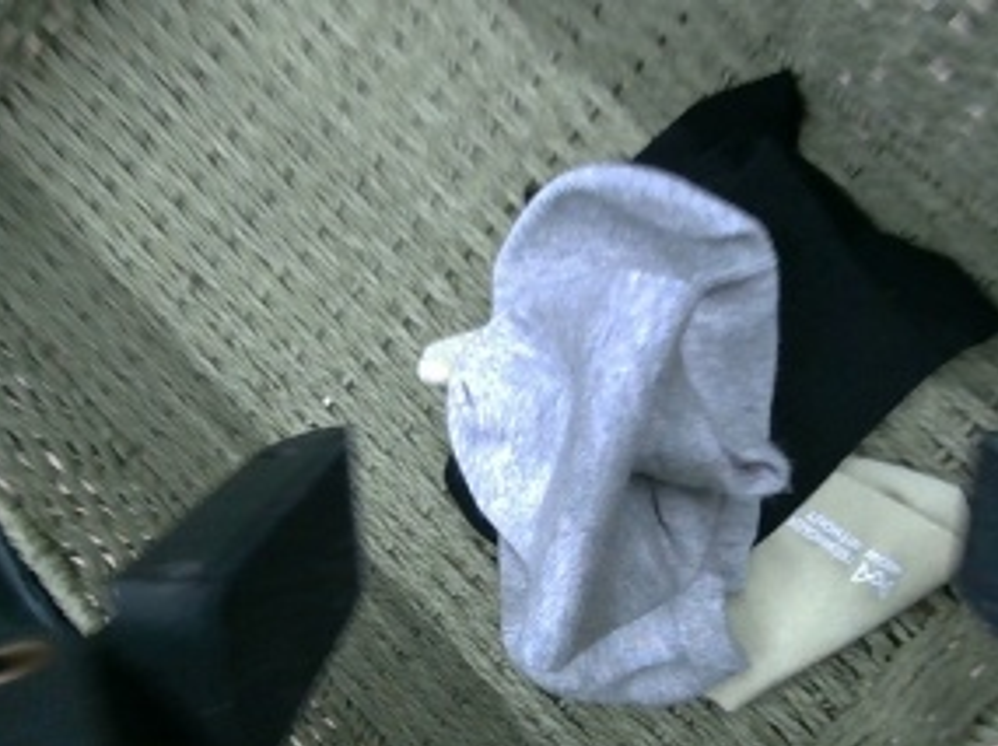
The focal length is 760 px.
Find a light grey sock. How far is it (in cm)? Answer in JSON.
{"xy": [611, 383], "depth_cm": 14.0}
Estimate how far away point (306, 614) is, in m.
0.078
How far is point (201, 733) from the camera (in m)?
0.064
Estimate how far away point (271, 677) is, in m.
0.070
